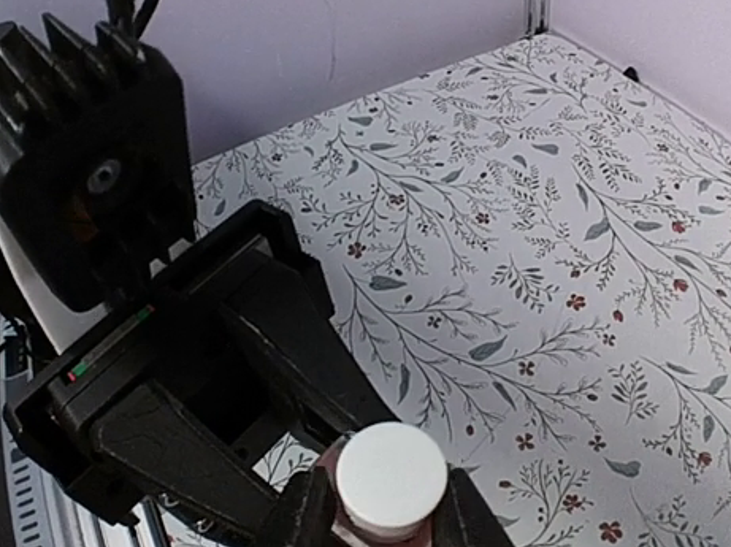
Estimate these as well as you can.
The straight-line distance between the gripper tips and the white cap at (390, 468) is 3.1 cm.
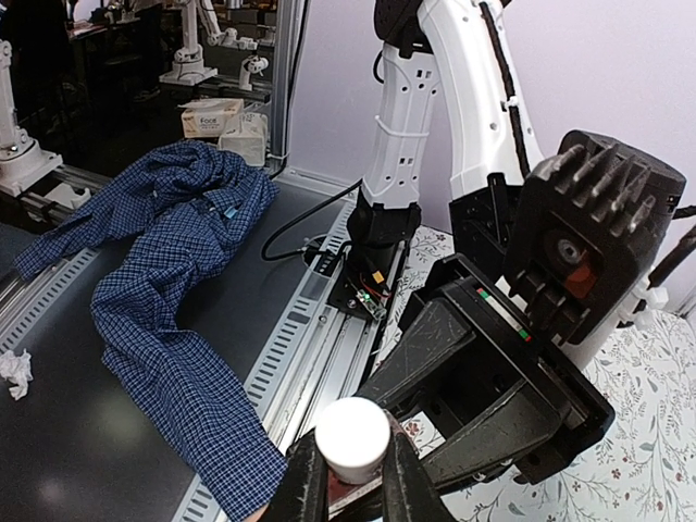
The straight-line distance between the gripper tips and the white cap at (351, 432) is 2.9 cm.
